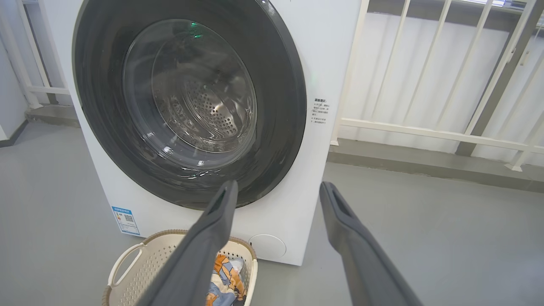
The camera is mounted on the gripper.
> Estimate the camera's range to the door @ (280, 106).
0.369 metres
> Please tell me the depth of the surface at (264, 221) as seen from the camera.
0.542 metres
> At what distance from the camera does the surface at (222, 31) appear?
0.348 metres
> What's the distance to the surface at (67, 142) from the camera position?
1.221 metres
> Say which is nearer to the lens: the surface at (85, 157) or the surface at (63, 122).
The surface at (85, 157)
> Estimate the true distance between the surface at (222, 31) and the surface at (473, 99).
1.413 metres
